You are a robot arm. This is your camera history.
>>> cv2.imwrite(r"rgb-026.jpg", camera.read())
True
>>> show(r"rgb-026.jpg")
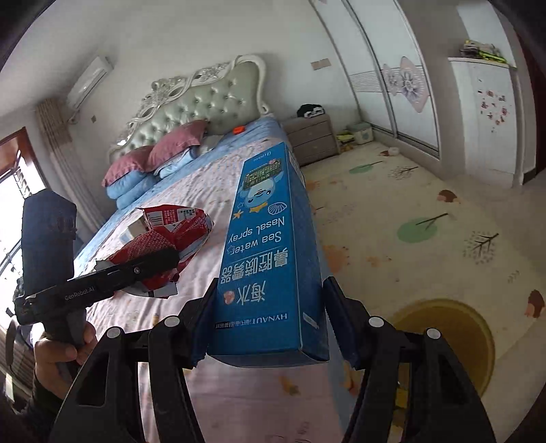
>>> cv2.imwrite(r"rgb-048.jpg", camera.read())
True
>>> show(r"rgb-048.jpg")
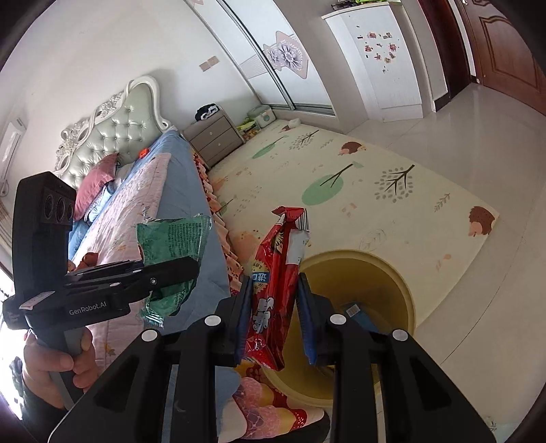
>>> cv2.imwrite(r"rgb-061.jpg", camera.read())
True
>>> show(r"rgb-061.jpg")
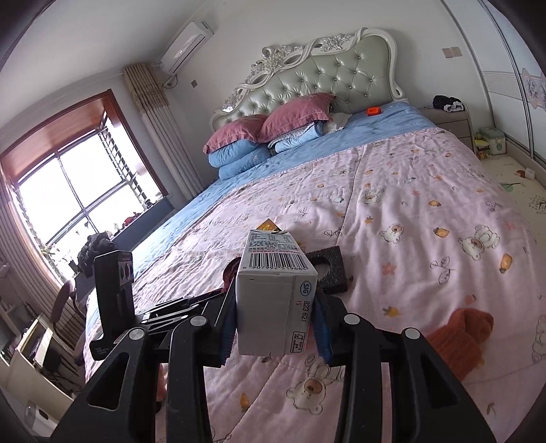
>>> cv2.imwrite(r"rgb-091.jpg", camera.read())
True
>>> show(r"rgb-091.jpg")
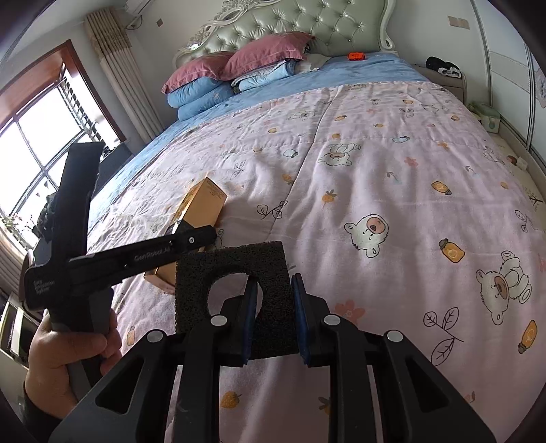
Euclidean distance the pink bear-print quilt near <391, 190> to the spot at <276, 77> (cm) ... 124.2
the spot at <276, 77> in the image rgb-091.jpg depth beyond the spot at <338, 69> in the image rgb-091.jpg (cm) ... 28.7
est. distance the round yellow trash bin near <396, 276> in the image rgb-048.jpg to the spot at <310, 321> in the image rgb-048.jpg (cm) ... 29.7
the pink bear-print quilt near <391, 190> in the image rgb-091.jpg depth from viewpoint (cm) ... 16.7
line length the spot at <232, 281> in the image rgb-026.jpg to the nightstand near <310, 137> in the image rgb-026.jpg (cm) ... 181.6
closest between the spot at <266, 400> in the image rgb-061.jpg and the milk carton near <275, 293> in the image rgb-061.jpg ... milk carton near <275, 293> in the image rgb-061.jpg
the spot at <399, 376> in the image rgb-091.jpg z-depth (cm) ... 4.4
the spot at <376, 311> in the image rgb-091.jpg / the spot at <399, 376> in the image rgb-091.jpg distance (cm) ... 6.9
